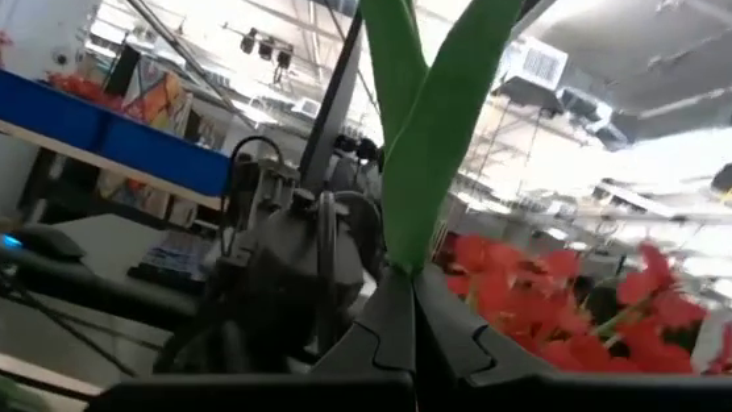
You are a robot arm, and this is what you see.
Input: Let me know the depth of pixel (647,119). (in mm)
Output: Roughly 3712 millimetres from the viewpoint.
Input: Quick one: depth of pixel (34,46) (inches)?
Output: Pixel (34,46) sits about 119.0 inches away.
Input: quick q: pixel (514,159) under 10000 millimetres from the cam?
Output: yes
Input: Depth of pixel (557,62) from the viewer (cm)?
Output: About 324.4 centimetres.
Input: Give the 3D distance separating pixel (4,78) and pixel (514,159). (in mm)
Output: Roughly 4014 millimetres in a straight line.
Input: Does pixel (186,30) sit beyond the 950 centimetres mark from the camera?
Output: no
